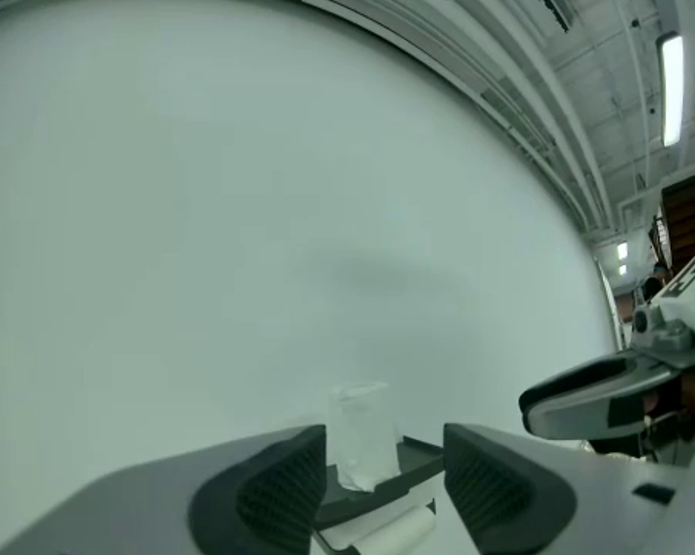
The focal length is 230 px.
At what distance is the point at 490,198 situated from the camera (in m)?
0.703

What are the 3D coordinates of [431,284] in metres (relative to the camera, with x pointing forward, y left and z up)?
(0.404, -0.153, -0.010)

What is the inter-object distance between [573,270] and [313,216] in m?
1.781

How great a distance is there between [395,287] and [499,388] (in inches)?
13.27

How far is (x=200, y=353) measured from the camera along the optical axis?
219 mm

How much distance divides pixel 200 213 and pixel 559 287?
4.364 ft

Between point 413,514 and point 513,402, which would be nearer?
point 413,514

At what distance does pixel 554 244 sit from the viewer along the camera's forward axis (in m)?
1.051

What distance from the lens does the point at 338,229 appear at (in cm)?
35.4

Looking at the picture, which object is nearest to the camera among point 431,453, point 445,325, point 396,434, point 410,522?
point 410,522

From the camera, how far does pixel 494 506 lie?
0.038 metres

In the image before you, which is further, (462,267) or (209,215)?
(462,267)

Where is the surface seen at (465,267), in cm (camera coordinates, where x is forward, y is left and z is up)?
(47.7, -26.1, 2.8)

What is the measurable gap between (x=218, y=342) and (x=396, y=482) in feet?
0.752

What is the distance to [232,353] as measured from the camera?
0.232 meters

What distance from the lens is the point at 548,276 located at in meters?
0.799

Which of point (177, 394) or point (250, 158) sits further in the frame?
point (250, 158)

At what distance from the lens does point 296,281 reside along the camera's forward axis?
0.970 feet

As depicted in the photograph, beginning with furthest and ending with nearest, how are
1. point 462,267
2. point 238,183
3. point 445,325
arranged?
point 462,267
point 445,325
point 238,183

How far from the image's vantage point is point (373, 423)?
184mm

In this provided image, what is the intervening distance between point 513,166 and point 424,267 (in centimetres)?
122.7

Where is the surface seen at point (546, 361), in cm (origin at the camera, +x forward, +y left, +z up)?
(55.3, -64.7, -25.6)

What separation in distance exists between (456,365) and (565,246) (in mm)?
1662
